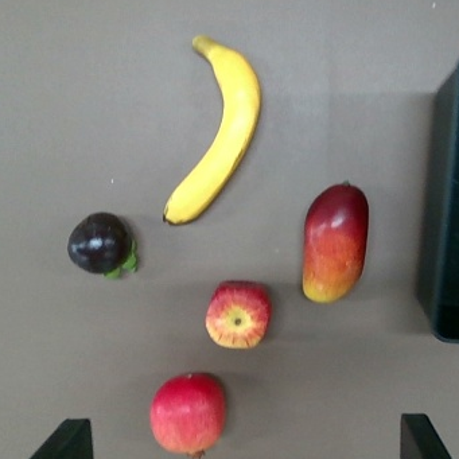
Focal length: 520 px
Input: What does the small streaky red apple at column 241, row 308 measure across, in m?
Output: Something like 0.062 m.
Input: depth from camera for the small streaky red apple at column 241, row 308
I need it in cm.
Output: The depth is 50.2 cm.
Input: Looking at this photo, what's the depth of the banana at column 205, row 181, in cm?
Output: 51.2 cm, roughly.
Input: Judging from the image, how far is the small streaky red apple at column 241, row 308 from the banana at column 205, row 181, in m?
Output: About 0.129 m, straight-line.
